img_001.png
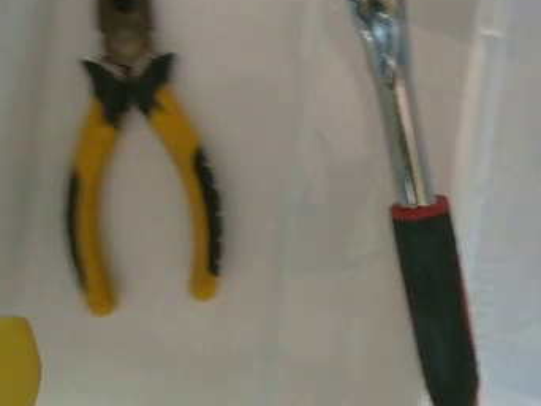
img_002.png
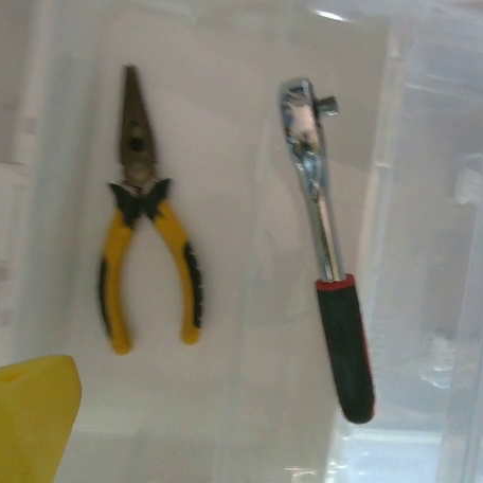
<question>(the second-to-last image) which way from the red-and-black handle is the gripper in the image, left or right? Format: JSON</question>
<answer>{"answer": "left"}</answer>
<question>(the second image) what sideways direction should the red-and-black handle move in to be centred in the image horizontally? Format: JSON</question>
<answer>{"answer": "left"}</answer>
